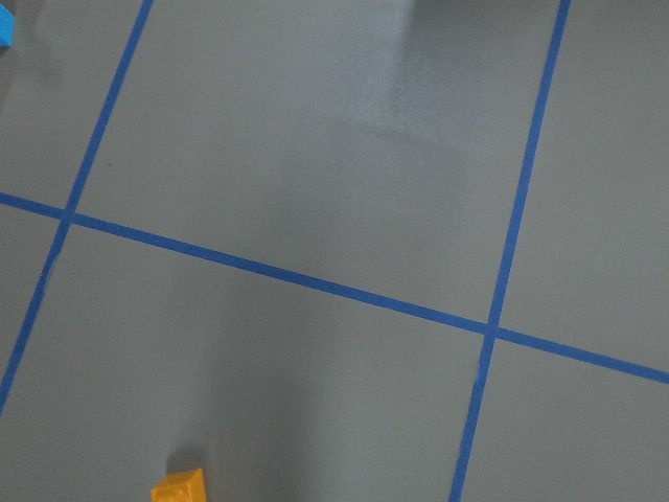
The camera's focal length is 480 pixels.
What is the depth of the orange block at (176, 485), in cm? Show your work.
True size: about 3.8 cm
Edges: (157, 485), (203, 485)
Size in the image = 203 - 157 = 46 px
Depth = focal length * true size / size in the image = 480 * 3.8 / 46 = 39.7 cm
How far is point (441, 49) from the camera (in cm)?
47.6
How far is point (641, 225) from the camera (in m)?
0.452
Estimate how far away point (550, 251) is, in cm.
44.8
